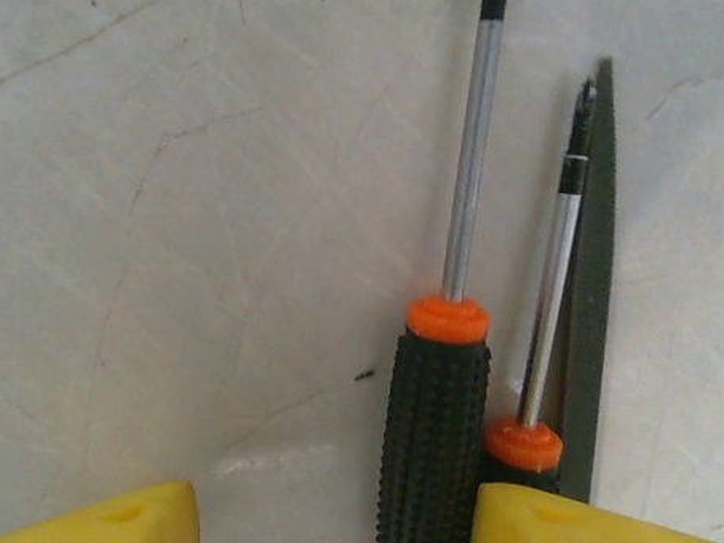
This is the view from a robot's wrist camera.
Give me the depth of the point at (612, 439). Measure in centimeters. 10.6 centimeters.
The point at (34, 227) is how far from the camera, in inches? 3.0 inches.
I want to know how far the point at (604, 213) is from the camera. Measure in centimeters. 9.2 centimeters.
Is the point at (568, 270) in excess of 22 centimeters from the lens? No.
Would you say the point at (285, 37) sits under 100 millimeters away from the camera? Yes.
